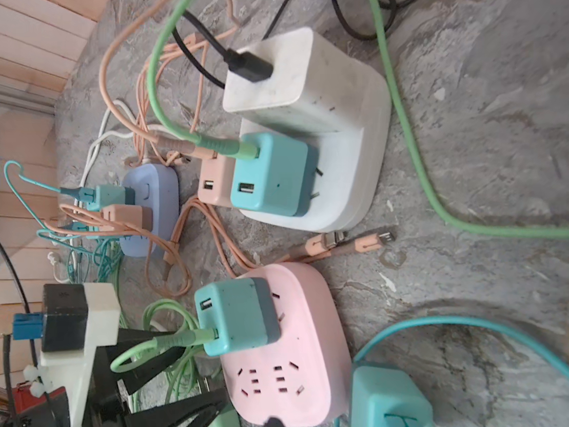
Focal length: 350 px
Guess how far the pink socket at (294, 364) is from the lens.

8.7 in

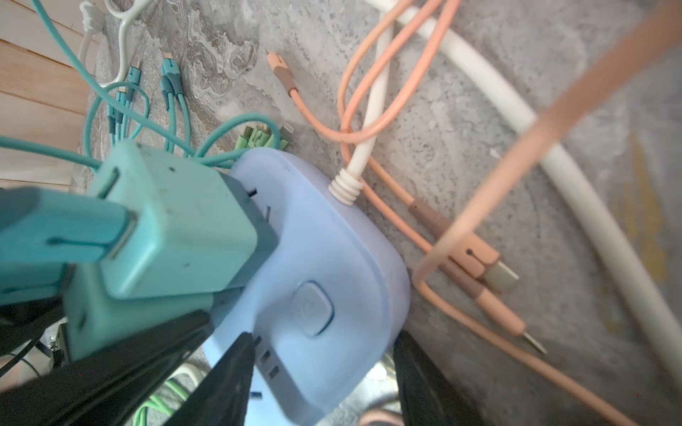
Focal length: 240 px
Guess how far the blue socket at (332, 240) is from the lens.

3.2 in

